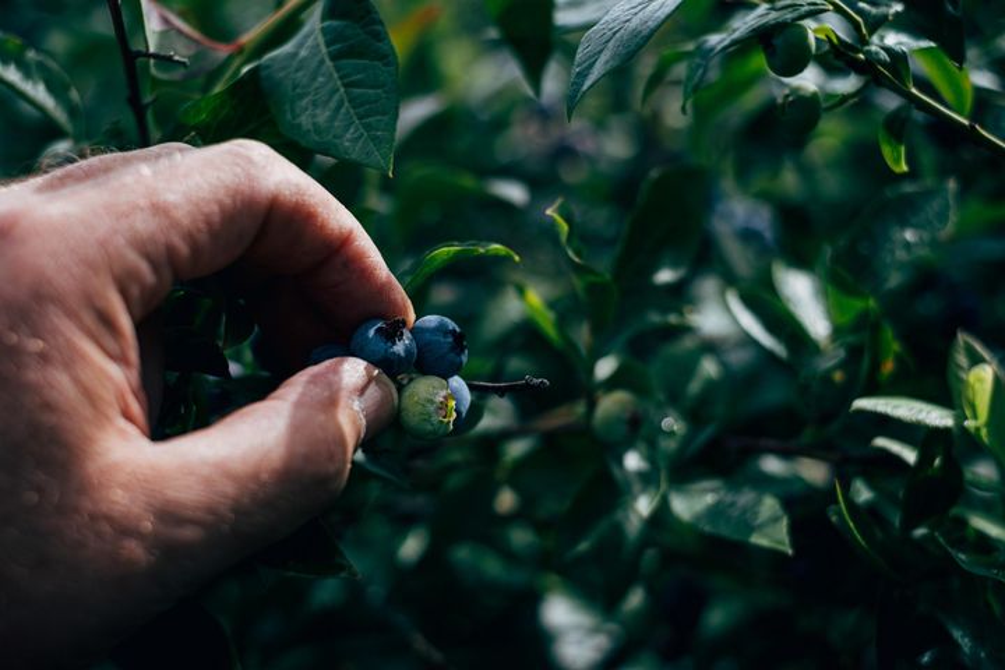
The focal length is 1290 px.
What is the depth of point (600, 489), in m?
0.34
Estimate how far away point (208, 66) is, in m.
0.34
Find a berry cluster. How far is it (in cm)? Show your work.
Location: (419, 353)
Opposite edges: (365, 323), (466, 413)
Span in the image = sqrt((466 - 365)^2 + (413 - 323)^2) = 135 px
Real span: about 2.8 cm
Depth = focal length * real span / span in the image = 1290 * 2.8 / 135 = 26.8 cm
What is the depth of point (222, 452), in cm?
23.0
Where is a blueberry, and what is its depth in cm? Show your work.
Location: (384, 345)
Opposite edges: (353, 334), (415, 356)
Span in the image = sqrt((415 - 353)^2 + (356 - 334)^2) = 66 px
Real span: about 1.3 cm
Depth = focal length * real span / span in the image = 1290 * 1.3 / 66 = 25.4 cm
